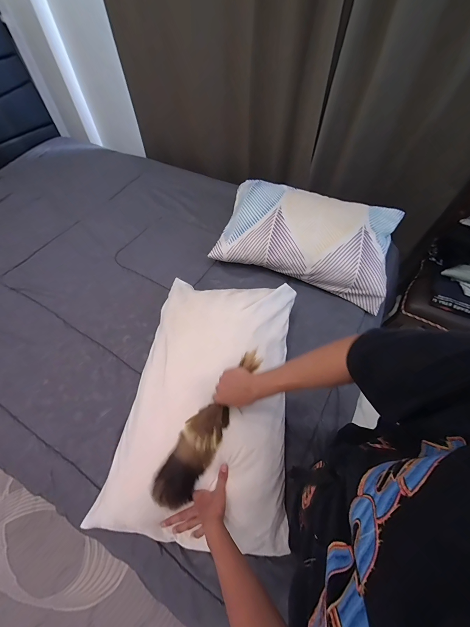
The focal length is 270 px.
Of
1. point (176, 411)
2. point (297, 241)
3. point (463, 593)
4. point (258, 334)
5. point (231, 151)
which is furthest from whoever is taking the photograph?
point (231, 151)

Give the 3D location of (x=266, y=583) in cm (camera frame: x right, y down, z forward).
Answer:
(6.6, 55.5, 55.3)

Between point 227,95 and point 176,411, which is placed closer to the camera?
point 176,411

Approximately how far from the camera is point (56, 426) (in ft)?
2.414

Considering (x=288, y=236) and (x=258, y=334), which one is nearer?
(x=258, y=334)

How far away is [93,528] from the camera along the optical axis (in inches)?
22.76

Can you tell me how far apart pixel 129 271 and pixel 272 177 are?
2.770 feet

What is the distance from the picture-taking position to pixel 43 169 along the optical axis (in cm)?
133.5

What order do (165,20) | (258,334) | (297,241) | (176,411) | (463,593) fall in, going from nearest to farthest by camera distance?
(463,593), (176,411), (258,334), (297,241), (165,20)

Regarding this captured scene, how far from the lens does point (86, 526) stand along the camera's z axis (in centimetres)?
57.9

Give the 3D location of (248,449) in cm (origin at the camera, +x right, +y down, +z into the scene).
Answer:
(3.0, 29.3, 57.7)

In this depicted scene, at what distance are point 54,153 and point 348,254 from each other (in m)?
1.518

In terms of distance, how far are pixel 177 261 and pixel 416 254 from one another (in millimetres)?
1124

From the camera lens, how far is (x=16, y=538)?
33.85 inches

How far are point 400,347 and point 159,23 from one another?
4.759ft

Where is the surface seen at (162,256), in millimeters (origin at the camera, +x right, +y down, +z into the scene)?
(-287, -224, 1062)

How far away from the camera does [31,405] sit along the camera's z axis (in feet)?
2.499

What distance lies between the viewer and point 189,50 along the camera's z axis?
1.099 m

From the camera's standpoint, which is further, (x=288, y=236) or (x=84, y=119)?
(x=84, y=119)

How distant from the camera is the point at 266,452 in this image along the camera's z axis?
1.951 ft

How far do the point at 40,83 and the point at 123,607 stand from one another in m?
2.160

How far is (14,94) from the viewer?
1.216 meters

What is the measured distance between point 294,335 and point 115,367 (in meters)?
0.574
